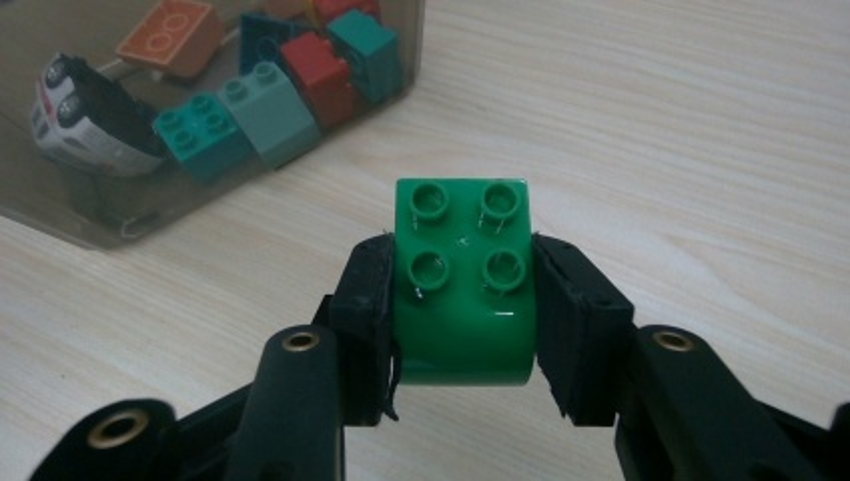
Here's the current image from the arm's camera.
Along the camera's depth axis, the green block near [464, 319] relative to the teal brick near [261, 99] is closer.
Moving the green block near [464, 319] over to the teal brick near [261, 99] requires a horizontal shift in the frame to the left.
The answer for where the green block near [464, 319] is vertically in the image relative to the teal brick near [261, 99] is down.
